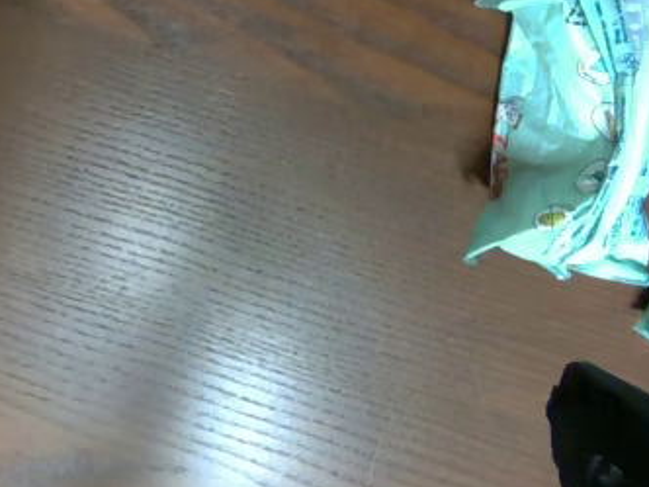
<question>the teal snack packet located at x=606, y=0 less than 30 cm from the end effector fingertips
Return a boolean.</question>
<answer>true</answer>
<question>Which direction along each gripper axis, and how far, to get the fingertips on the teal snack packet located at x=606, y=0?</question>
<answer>right 10.7 cm, then up 3.7 cm, then forward 11.5 cm</answer>
